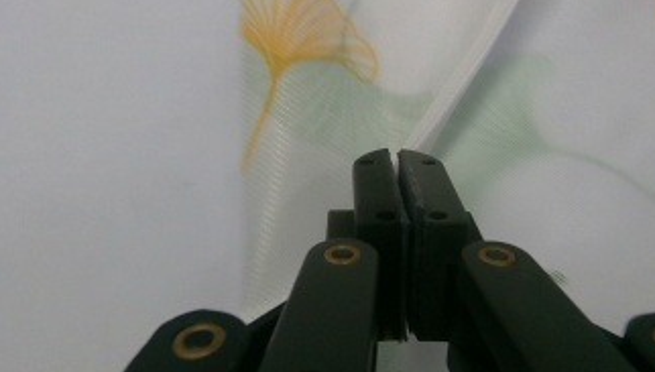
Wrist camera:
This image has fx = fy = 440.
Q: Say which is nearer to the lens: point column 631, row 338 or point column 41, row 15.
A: point column 631, row 338
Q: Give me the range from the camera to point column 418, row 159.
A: 10.0cm
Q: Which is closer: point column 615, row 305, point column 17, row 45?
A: point column 615, row 305
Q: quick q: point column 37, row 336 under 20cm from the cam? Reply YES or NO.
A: YES
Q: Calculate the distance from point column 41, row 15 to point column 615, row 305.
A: 21.3cm
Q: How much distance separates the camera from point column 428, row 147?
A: 11.4cm
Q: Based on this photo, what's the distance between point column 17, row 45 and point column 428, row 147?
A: 15.8cm
